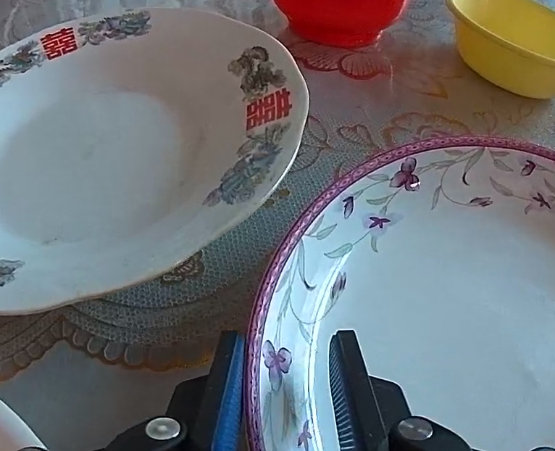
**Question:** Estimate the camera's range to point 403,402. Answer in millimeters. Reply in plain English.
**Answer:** From where the picture was taken, point 403,402 is about 84 millimeters away.

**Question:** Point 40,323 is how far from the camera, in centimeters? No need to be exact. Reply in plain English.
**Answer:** The camera sees point 40,323 at a depth of 15 centimeters.

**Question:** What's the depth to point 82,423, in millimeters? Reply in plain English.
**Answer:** Point 82,423 has a depth from the camera of 127 millimeters.

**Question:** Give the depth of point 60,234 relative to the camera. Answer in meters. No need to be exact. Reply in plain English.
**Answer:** Seen from the camera, point 60,234 lies at a depth of 0.17 meters.

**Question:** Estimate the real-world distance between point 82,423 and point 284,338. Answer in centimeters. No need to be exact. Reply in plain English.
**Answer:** Straight-line distance, point 82,423 to point 284,338: 7 centimeters.

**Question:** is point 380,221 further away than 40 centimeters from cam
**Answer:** no

